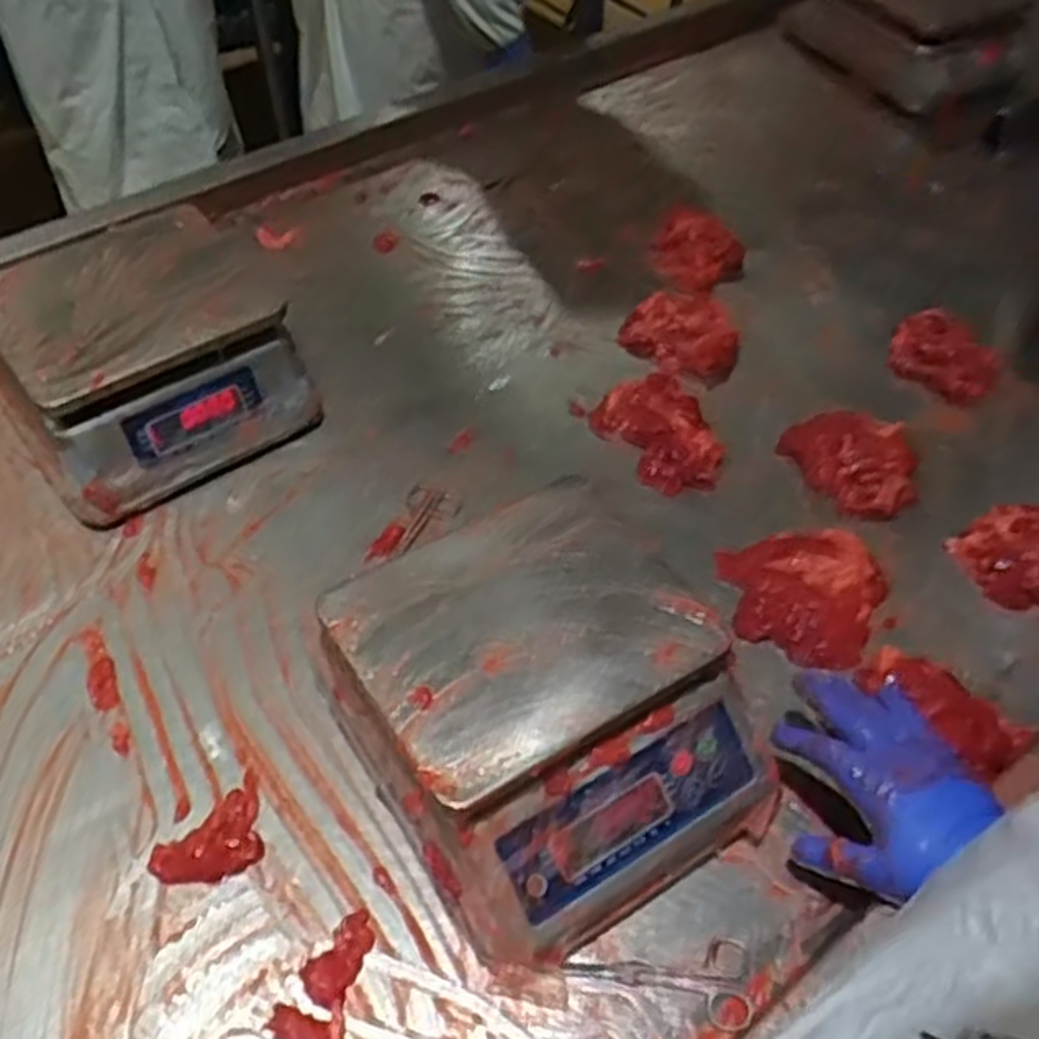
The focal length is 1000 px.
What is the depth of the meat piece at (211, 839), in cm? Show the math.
Edges: (150, 874), (256, 790)
Actual size ≈ 9.3 cm
Size in pixels = sqrt((256 - 150)^2 + (874 - 790)^2) = 135 px
Depth = focal length * actual size / size in pixels = 1000 * 9.3 / 135 = 68.9 cm
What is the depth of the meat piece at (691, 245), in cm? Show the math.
Edges: (650, 251), (745, 251)
Actual size ≈ 10.1 cm
Size in pixels = 745 - 650 = 95 px
Depth = focal length * actual size / size in pixels = 1000 * 10.1 / 95 = 106.3 cm
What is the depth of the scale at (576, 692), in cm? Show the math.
Edges: (444, 536), (659, 894)
Actual size ≈ 28.6 cm
Size in pixels = sqrt((659 - 444)^2 + (894 - 536)^2) = 418 px
Depth = focal length * actual size / size in pixels = 1000 * 28.6 / 418 = 68.4 cm
